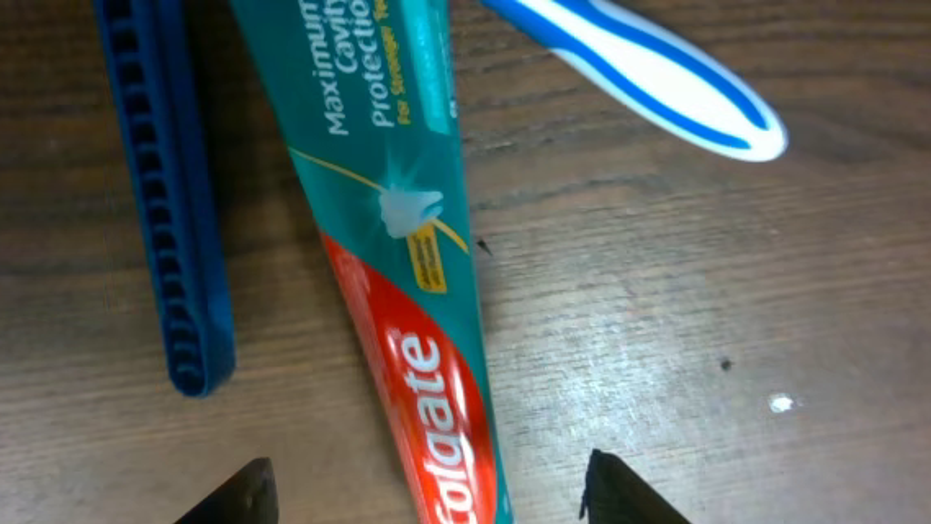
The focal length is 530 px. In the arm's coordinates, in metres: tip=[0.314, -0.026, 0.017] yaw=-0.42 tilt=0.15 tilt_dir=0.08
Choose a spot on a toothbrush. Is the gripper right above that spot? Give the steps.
Toothbrush: at (655, 72)
Spot straight below the gripper: (406, 459)
Offset right in the picture ≈ 0.046 m
Offset up in the picture ≈ 0.070 m
Picture right, in the arm's axes = (cos(yaw), sin(yaw)) = (cos(-0.42), sin(-0.42)) = (0.913, -0.408)
Picture up, in the arm's axes = (-sin(yaw), cos(yaw)) = (0.408, 0.913)
Move = offset right · picture right + offset up · picture up = 0.046 · (0.913, -0.408) + 0.070 · (0.408, 0.913) = (0.071, 0.045) m
Target = tip + move = (0.314, -0.026) + (0.071, 0.045) = (0.385, 0.019) m
Distance to move = √(0.071² + 0.045²) = 0.084 m
Lined up (within 0.02 m)? 0.084 ≥ 0.02, so no
